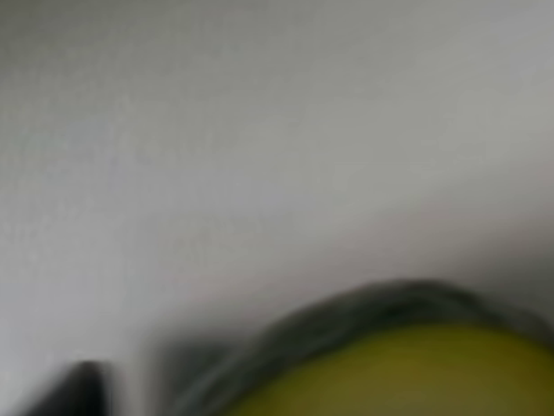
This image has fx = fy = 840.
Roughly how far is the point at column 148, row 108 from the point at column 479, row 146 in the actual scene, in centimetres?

5

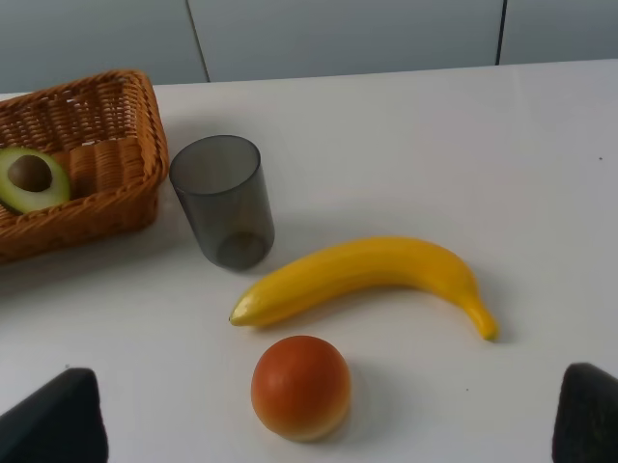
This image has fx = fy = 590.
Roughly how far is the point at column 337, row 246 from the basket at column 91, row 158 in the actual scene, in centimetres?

29

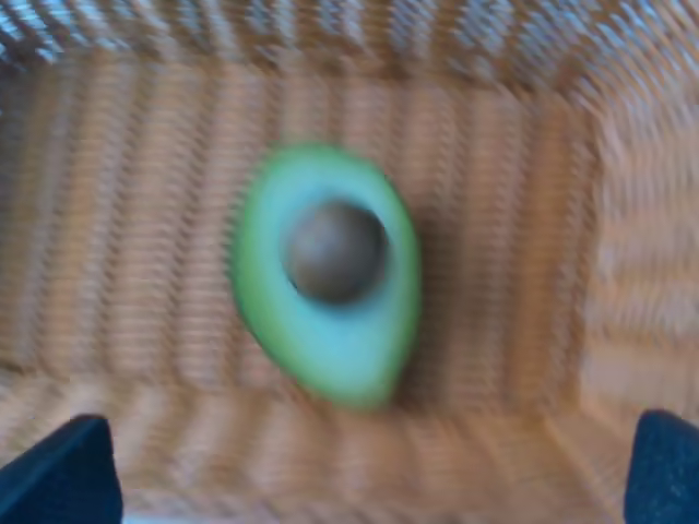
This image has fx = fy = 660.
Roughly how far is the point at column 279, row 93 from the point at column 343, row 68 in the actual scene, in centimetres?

3

